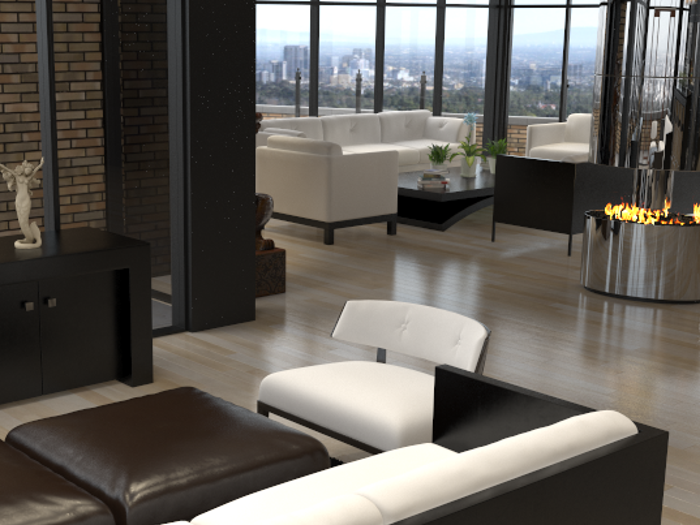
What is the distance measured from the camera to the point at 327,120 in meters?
12.4

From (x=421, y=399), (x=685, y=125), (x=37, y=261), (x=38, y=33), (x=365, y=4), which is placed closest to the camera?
(x=421, y=399)

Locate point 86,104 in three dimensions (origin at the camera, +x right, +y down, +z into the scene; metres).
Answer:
(-1.44, -0.87, 6.24)

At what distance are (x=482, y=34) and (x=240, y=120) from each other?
8.03m

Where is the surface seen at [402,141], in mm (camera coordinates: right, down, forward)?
(572, -1349, 12980)

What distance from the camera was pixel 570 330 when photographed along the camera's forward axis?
23.4 ft

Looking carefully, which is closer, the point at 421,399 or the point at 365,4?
the point at 421,399

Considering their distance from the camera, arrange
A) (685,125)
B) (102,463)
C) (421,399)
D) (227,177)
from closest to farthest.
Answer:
(102,463), (421,399), (227,177), (685,125)

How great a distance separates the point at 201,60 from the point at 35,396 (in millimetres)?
2223

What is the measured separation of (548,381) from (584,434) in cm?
312

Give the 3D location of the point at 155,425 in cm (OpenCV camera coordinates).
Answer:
(-66, 55, 386)

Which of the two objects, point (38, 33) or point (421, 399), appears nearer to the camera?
point (421, 399)

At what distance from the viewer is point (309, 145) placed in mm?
9819

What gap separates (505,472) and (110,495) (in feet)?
4.23

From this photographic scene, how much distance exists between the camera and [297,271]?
341 inches

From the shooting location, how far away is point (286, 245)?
966 cm

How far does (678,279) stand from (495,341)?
167cm

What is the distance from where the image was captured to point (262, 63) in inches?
475

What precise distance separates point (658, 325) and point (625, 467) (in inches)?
175

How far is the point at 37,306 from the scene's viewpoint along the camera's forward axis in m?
5.44

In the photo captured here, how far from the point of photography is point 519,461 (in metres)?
2.83

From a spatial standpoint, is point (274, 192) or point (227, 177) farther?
point (274, 192)

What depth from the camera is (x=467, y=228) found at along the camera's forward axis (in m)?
10.6
